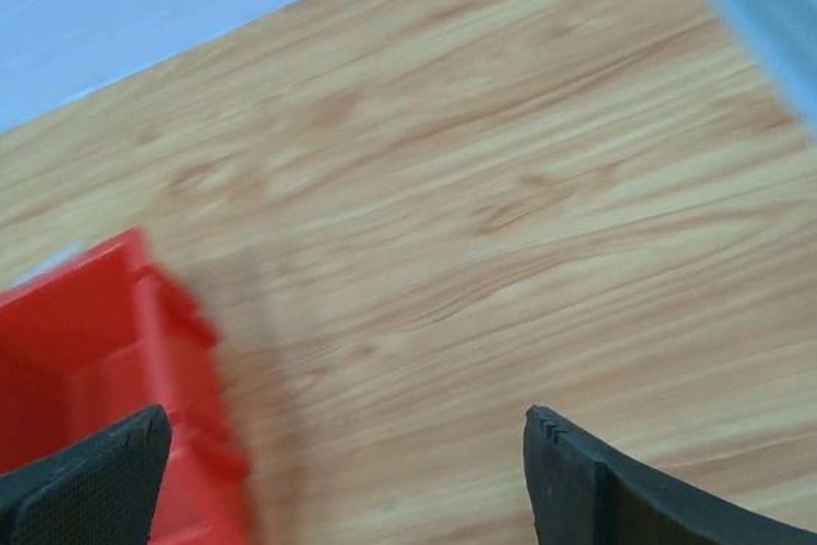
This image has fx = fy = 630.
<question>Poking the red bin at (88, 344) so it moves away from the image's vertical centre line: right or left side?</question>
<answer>Right.</answer>
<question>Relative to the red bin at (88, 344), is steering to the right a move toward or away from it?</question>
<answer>Away from.</answer>
